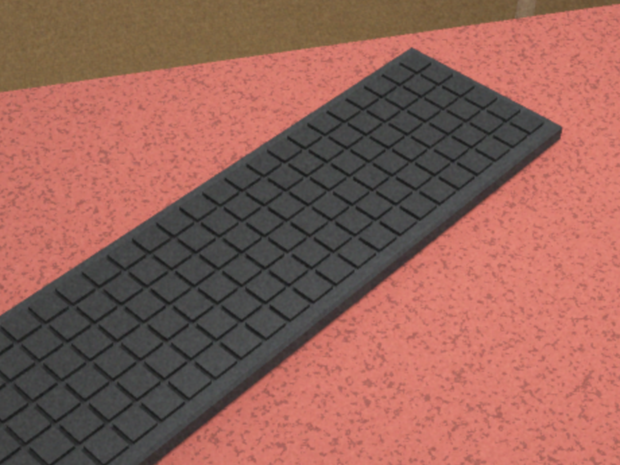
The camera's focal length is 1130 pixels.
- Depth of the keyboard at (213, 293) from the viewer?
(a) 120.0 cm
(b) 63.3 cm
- b
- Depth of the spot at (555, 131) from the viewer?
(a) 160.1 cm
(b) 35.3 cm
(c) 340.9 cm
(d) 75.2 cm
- d
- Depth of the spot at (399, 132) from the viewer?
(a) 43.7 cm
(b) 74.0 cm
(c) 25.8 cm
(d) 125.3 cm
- b
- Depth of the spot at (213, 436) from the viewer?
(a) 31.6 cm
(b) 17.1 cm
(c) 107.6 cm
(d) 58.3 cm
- d
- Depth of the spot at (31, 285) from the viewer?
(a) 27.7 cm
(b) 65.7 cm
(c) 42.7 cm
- b
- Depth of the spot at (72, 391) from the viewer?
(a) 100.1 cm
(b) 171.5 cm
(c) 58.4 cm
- c
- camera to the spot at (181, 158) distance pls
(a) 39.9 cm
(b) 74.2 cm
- b
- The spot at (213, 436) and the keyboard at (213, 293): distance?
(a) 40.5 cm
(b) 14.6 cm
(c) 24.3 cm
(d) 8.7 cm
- d
